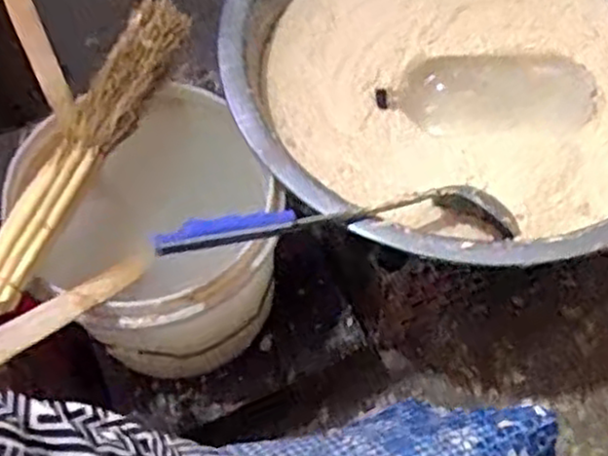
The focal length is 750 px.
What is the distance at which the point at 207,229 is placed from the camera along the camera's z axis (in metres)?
0.613

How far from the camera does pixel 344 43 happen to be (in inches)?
33.84

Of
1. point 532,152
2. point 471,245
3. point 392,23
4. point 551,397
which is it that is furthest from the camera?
point 551,397

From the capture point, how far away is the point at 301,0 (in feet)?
2.876

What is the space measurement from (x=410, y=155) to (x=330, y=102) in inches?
4.19

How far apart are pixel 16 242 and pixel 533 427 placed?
0.441m

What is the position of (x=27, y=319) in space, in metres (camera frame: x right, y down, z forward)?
(-0.210, 0.069, 0.594)

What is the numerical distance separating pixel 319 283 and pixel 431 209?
210 mm

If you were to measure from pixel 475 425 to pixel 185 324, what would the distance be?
0.986 feet

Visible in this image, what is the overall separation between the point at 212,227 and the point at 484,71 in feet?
1.231

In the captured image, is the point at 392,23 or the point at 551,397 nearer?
the point at 392,23

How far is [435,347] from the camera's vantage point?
996 millimetres

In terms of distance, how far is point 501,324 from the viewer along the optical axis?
1014mm

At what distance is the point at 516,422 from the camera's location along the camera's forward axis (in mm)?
526

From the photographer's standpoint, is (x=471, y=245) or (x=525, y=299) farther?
(x=525, y=299)

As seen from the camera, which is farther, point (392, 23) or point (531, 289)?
point (531, 289)

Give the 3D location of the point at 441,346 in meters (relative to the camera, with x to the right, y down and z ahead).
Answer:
(0.184, 0.158, 0.995)

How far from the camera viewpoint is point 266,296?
2.606ft

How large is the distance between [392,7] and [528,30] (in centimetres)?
16.4

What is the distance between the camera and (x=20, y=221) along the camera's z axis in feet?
2.156

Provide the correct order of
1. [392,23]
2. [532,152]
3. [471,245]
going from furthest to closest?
[392,23]
[532,152]
[471,245]

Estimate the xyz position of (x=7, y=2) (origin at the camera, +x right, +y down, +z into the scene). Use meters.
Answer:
(-0.286, -0.218, 0.752)

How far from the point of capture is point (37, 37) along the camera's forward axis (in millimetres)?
789
